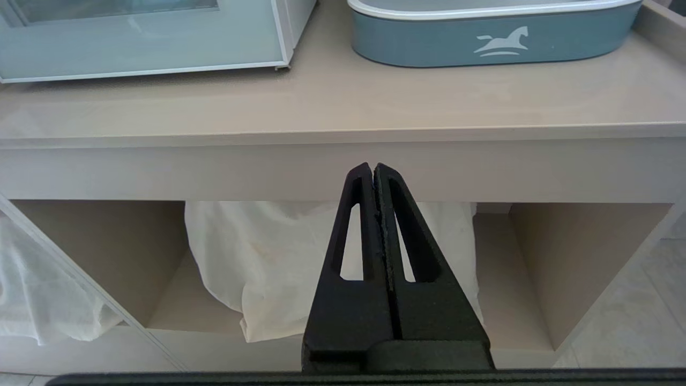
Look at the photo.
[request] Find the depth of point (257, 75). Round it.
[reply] 42 cm.
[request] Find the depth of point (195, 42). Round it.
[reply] 39 cm.
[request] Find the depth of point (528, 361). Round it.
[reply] 65 cm.
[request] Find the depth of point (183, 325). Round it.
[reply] 73 cm.
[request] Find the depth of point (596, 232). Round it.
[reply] 51 cm.
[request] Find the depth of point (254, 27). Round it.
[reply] 37 cm.
